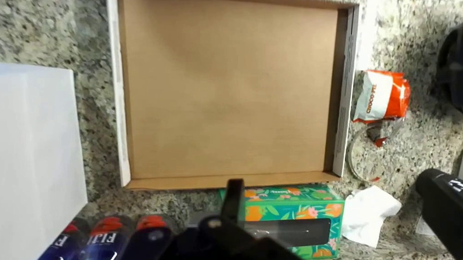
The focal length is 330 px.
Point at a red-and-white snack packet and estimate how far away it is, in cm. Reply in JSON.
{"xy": [377, 96], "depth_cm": 61.6}
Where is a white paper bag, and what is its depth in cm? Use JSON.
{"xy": [32, 146], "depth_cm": 39.3}
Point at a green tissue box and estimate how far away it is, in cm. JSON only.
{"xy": [296, 205], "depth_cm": 58.6}
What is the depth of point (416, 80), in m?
0.68
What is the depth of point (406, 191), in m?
0.75
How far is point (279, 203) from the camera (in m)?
0.58
